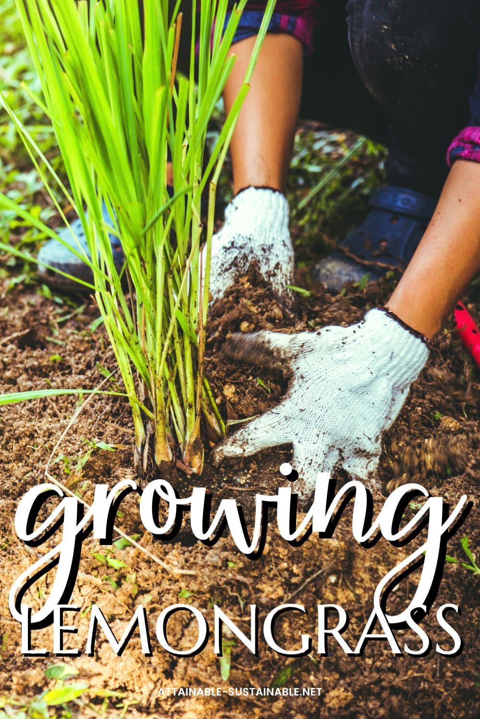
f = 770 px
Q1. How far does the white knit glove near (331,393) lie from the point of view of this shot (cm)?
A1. 66.0 cm.

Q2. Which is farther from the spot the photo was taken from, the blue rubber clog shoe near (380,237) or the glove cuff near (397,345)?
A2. The blue rubber clog shoe.

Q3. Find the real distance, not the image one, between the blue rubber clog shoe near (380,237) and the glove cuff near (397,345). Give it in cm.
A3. 21.8 cm.

